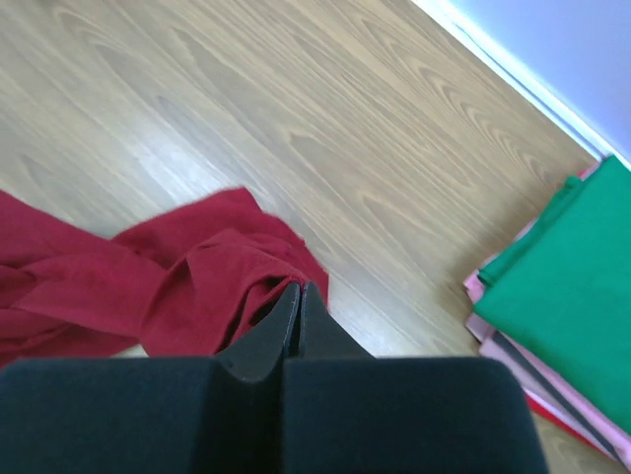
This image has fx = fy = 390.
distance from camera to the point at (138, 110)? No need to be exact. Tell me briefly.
Seen from the camera, the point at (138, 110) lies at a depth of 43 cm.
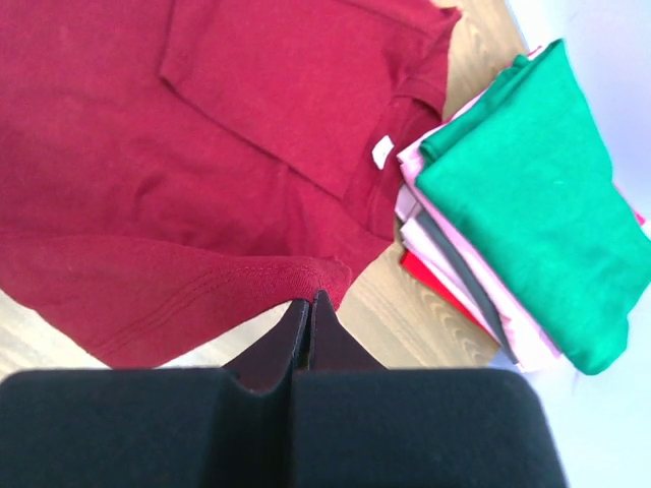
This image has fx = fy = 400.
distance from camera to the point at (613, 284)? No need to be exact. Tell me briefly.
Seen from the camera, the point at (613, 284) lies at a depth of 39 cm.
